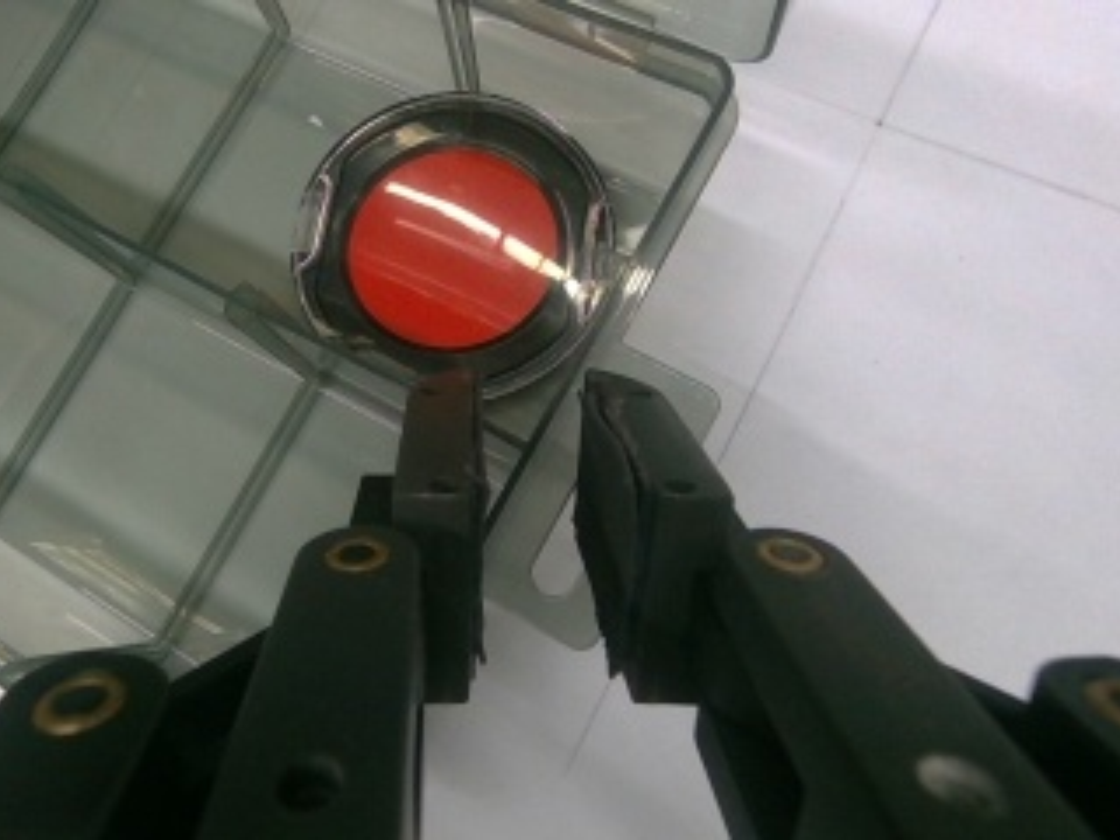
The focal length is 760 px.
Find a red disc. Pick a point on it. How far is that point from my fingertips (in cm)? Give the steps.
Where the fingertips would meet: pixel (527, 478), depth ≈ 11.2 cm
Red disc: pixel (456, 239), depth ≈ 13.8 cm
Forward = object depth − fingertip depth = 13.8 − 11.2 = 2.6 cm
Right of the fingertips ≈ -1.1 cm
Down from the fingertips ≈ -4.1 cm
Total distance = √(forward² + right² + down²) = √(2.6² + (-1.1)² + (-4.1)²) = 5.0 cm
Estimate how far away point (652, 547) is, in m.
0.077
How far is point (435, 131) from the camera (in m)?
0.143
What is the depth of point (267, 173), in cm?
16.1
